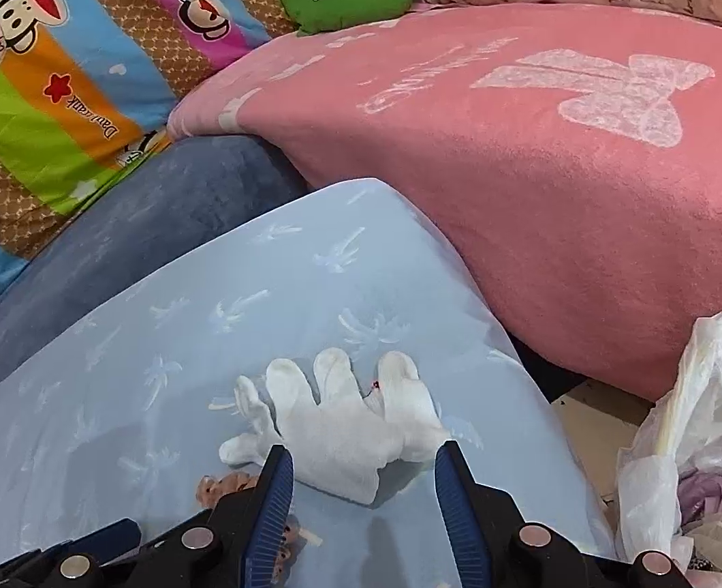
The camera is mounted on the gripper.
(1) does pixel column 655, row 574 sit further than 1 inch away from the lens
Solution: Yes
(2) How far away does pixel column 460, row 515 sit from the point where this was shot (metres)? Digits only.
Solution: 0.090
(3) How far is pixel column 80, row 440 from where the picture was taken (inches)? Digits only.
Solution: 10.9
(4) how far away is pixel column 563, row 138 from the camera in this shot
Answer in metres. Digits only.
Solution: 0.276
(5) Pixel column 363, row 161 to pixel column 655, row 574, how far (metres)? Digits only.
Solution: 0.463
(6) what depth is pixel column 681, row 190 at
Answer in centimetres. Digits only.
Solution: 21.2
